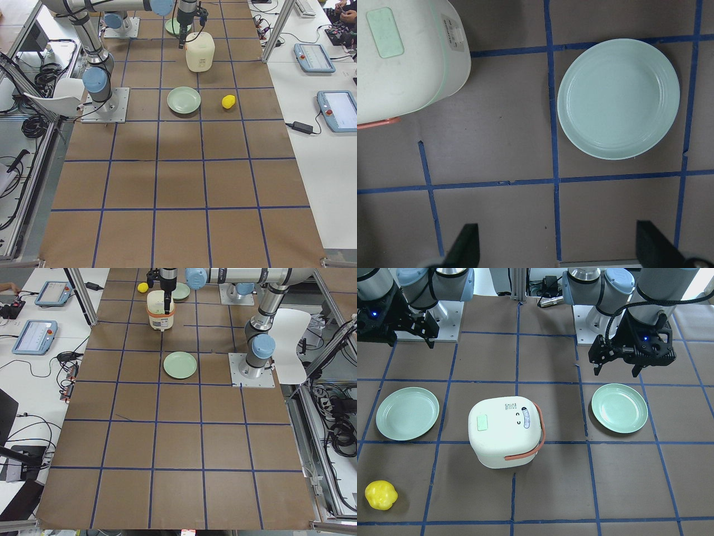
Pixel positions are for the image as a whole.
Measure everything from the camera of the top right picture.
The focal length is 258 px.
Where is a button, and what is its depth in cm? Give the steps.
Pixel: (384, 24)
Edges: (373, 36), (397, 28)
Apparent size = sqrt((397 - 373)^2 + (36 - 28)^2) = 25 px
Real size: about 2.5 cm
Depth = focal length * real size / apparent size = 258 * 2.5 / 25 = 25.8 cm
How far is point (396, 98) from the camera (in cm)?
26.8
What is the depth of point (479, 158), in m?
0.480
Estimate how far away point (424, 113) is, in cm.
45.9
